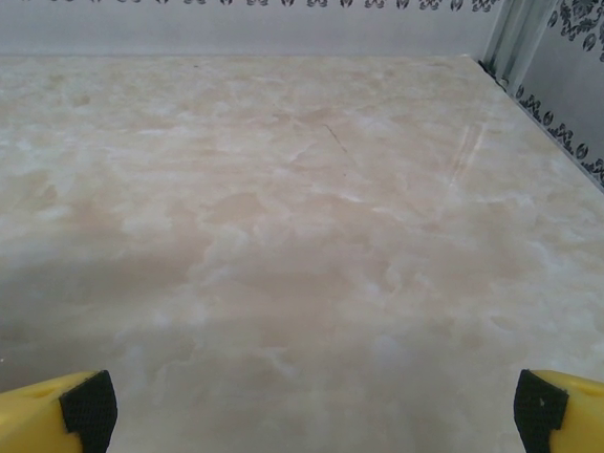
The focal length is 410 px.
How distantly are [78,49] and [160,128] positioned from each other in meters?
0.182

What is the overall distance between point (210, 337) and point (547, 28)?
45.4 cm

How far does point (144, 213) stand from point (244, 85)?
0.170 meters

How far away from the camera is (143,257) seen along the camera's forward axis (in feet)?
0.724

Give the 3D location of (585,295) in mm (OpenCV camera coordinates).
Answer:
(154, 37, 216)

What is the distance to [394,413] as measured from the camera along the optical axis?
16.8 centimetres

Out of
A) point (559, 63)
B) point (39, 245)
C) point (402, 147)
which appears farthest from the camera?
point (559, 63)

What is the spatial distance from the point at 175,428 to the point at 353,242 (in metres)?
0.130

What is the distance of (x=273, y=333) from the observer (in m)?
0.192

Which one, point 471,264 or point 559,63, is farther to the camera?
point 559,63

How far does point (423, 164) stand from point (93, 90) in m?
0.270

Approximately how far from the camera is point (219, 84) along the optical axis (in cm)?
36.1

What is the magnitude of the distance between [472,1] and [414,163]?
259 millimetres

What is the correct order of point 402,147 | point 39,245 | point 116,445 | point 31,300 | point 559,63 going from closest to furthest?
point 116,445, point 31,300, point 39,245, point 402,147, point 559,63

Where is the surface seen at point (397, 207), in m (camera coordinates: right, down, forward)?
(0.061, -0.012, 0.260)

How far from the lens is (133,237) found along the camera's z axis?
0.231 meters

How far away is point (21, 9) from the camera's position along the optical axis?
0.387m

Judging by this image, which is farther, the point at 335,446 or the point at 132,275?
the point at 132,275

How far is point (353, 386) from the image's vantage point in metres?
0.175

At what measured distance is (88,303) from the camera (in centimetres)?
19.9

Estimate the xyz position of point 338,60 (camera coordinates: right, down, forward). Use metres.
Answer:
(0.036, -0.164, 0.410)

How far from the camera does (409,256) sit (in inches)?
9.08

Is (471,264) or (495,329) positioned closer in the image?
(495,329)
